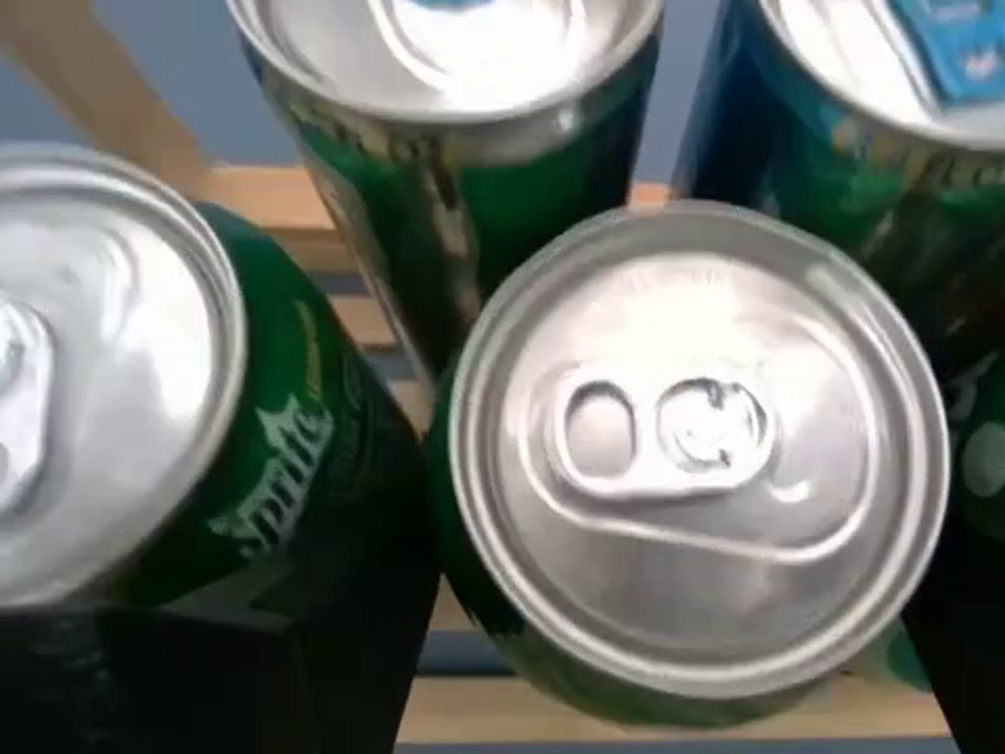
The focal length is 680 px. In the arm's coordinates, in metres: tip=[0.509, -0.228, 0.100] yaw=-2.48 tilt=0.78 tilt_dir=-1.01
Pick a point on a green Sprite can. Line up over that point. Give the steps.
Green Sprite can: at (691, 451)
Going straight down, the gripper lands at: (668, 497)
Error right in the picture ≈ -0.006 m (as if seen from straight overhead; perspective puts the point's pixel right of the landing spot)
Error up in the picture ≈ -0.006 m (as if seen from straight overhead; perspective puts the point's pixel above the landing spot)
Picture right, in the arm's axes = (cos(yaw), sin(yaw)) = (cos(-2.48), sin(-2.48)) = (-0.789, -0.614)
Picture up, in the arm's axes = (-sin(yaw), cos(yaw)) = (0.614, -0.789)
Move = error right × picture right + error up × picture up = -0.006 × (-0.789, -0.614) + (-0.006) × (0.614, -0.789) = (0.001, 0.008) m
Goal = tip + move = (0.509, -0.228) + (0.001, 0.008) = (0.510, -0.220) m
Length of the move = √(0.001² + 0.008²) = 0.008 m
Already lined up (within 0.02 m)? 0.008 < 0.02, so yes
